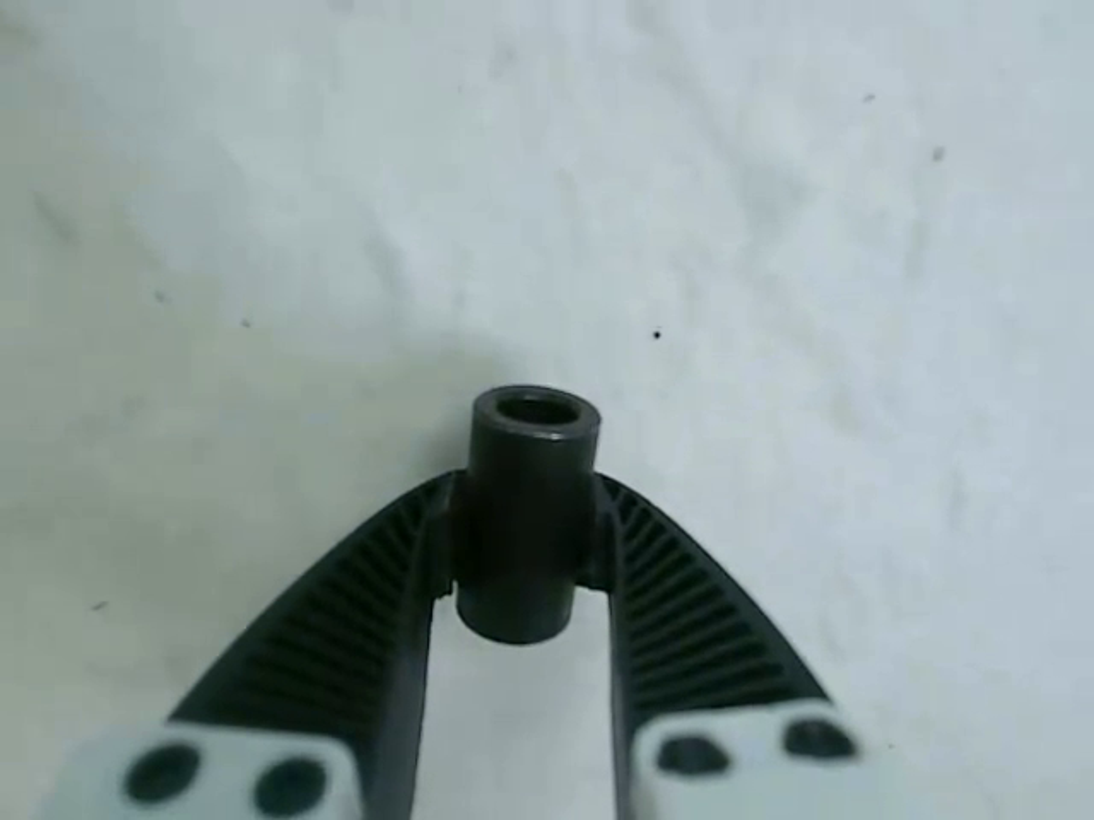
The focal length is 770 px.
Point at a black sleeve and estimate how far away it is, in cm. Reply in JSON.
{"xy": [534, 445], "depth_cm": 11.0}
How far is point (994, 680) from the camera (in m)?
0.14
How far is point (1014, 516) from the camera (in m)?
0.14
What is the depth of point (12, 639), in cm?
13.6
